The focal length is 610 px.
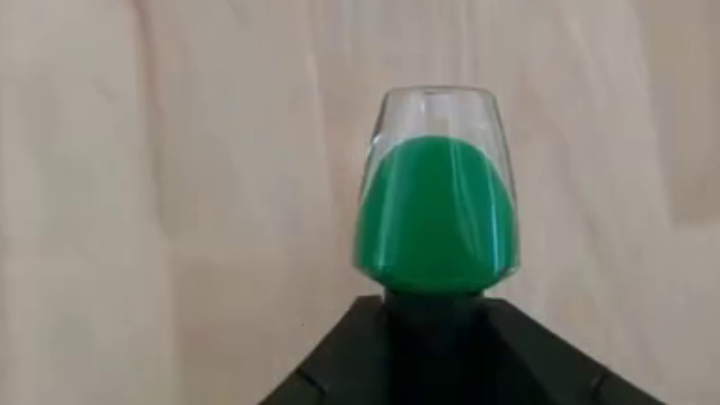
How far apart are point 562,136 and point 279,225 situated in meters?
0.081

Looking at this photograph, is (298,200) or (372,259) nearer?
(372,259)

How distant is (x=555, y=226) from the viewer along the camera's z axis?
0.540 ft

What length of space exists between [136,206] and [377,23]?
84mm

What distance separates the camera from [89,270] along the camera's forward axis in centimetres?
16.4

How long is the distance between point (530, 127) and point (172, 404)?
0.399ft

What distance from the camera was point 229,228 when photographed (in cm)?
16.6

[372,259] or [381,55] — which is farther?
[381,55]

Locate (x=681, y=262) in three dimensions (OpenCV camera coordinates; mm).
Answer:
(86, 16, 162)

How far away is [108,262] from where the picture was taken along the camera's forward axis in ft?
0.540

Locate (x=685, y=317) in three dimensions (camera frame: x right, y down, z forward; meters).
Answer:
(0.086, 0.031, 0.160)

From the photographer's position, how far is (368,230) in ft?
0.299

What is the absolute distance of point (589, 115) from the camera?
17.0cm

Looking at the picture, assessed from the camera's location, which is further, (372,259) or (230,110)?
(230,110)

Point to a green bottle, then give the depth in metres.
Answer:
(438,202), 0.088 metres

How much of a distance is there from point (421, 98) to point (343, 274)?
0.078m

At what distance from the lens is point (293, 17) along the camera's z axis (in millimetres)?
176

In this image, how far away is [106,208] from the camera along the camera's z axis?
0.548ft
